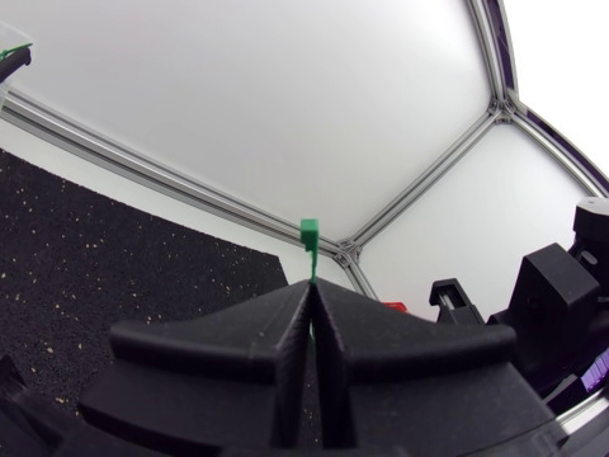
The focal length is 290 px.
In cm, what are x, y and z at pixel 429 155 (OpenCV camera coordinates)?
(38.9, -22.3, 81.6)

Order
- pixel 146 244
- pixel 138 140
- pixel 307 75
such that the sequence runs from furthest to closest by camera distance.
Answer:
1. pixel 307 75
2. pixel 138 140
3. pixel 146 244

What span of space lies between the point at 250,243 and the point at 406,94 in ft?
1.666

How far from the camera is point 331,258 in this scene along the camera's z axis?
94.0 cm

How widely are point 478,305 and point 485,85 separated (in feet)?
2.139

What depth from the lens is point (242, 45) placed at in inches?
15.72

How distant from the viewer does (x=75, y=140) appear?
346 millimetres

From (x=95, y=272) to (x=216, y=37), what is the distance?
15.22 inches

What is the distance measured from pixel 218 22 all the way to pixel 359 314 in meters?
0.472

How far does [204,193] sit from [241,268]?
169mm

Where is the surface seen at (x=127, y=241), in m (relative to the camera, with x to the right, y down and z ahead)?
(-0.249, 0.023, 0.351)

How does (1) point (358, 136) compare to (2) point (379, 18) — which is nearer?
(2) point (379, 18)

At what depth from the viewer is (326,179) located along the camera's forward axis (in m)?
0.722

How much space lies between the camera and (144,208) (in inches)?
17.09

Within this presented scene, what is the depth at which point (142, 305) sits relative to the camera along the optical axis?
12.18 inches

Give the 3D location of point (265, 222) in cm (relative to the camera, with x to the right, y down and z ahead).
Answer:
(-9.3, -1.3, 68.9)

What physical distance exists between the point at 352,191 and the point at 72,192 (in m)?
0.676

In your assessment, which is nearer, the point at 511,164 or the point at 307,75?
the point at 307,75

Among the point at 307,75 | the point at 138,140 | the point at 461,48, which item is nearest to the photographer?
the point at 138,140

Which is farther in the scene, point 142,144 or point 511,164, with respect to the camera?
point 511,164

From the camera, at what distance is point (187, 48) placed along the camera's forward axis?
366mm

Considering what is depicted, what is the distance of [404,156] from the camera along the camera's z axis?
774 mm

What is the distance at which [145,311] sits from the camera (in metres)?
0.307
